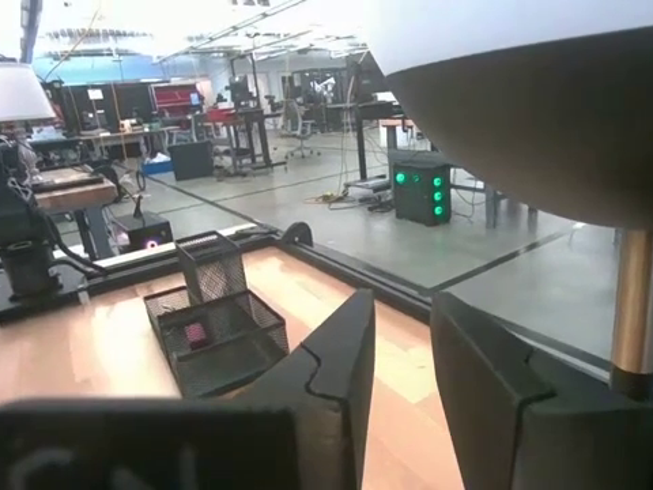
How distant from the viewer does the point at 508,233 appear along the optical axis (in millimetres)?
3137

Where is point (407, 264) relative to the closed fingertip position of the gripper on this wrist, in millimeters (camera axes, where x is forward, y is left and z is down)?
(2731, -509, 109)

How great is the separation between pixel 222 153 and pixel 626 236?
522.1cm

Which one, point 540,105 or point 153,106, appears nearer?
point 540,105

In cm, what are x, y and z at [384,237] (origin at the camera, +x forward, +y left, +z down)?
(338.2, -45.0, -5.8)

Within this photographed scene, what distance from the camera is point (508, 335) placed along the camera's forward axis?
7.5cm

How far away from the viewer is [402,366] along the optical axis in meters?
0.416

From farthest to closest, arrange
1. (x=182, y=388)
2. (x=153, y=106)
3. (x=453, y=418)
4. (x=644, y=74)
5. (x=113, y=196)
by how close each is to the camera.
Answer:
1. (x=153, y=106)
2. (x=113, y=196)
3. (x=182, y=388)
4. (x=453, y=418)
5. (x=644, y=74)

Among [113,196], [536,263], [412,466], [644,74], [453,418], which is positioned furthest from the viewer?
[536,263]

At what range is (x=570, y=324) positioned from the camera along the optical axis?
6.333 feet

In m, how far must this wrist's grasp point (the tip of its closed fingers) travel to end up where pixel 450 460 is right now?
0.245

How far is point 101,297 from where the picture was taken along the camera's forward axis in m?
0.681

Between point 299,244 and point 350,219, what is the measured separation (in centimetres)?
318.2

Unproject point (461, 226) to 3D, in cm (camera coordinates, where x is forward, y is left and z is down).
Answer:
(341.8, -107.2, -14.6)

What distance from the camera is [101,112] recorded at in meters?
4.464

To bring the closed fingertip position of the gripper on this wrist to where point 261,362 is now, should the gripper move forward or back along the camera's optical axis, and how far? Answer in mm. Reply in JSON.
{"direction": "forward", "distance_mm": 341}

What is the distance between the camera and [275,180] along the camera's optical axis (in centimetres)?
508.0

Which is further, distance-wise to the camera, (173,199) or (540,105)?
(173,199)

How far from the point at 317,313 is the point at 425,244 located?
106.53 inches

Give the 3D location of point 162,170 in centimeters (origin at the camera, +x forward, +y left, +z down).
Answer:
(493.7, 176.7, -80.5)

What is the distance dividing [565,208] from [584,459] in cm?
8.3

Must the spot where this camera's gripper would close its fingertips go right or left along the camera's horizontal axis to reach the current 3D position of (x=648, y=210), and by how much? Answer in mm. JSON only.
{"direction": "right", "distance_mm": 56}

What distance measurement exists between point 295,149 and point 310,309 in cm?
475.3

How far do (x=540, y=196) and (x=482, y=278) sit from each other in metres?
2.553

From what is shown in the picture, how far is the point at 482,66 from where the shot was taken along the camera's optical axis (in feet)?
0.284

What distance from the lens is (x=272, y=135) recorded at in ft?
16.980

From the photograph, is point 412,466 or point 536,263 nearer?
point 412,466
